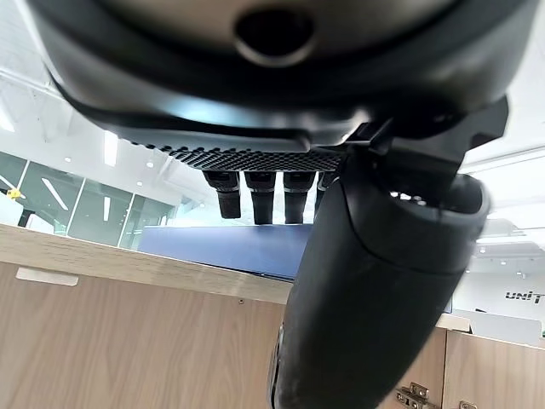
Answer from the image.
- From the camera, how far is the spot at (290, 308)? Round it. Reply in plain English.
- That's 0.08 meters.
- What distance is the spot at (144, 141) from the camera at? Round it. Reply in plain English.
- Depth: 0.07 meters.
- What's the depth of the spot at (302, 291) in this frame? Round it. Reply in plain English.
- I'd say 0.07 meters.
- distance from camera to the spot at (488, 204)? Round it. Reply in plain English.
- Roughly 0.05 meters.
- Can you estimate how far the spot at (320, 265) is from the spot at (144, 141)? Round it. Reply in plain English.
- approx 0.05 meters
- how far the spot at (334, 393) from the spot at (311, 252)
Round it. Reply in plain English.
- Roughly 0.04 meters.
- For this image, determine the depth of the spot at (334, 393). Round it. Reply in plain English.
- 0.07 meters or so.
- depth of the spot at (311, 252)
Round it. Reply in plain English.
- Around 0.07 meters.
